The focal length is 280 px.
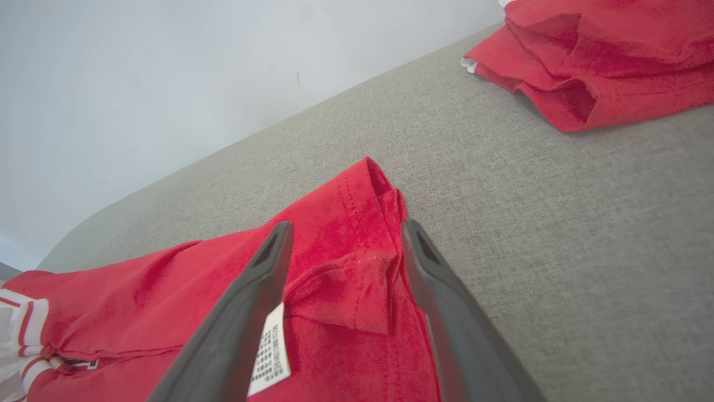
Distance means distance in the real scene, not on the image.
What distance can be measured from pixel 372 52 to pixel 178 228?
0.404 metres

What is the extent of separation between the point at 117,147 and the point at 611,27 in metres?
0.801

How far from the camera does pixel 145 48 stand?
1.468 feet

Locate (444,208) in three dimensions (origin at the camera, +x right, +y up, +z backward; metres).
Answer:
(0.050, 0.008, -0.154)

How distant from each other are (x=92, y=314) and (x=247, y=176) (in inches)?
6.73

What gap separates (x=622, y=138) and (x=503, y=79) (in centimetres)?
8.9

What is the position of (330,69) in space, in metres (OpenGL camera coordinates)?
(-0.046, 0.270, -0.475)

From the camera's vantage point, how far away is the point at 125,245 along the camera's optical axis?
1.000 ft

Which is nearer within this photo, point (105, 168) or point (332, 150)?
point (332, 150)

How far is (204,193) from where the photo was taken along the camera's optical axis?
30.1 cm

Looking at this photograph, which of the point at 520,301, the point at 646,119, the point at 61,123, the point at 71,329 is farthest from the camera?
the point at 61,123

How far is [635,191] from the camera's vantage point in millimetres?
119

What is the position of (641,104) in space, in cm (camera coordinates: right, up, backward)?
(14.6, 6.1, -13.1)

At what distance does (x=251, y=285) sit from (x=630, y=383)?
0.422 feet

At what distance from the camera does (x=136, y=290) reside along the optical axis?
20.5 cm

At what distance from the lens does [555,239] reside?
12.1 cm

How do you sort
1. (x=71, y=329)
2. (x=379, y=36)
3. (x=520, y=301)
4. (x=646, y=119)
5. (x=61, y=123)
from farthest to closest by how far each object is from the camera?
1. (x=61, y=123)
2. (x=379, y=36)
3. (x=71, y=329)
4. (x=646, y=119)
5. (x=520, y=301)

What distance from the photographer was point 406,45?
44.8 centimetres

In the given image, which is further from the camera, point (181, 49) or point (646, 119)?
point (181, 49)

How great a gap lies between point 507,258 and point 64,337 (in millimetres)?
326

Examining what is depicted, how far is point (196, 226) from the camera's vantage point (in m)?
0.258

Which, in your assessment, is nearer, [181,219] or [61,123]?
[181,219]

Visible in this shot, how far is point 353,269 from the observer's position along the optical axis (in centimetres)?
14.3
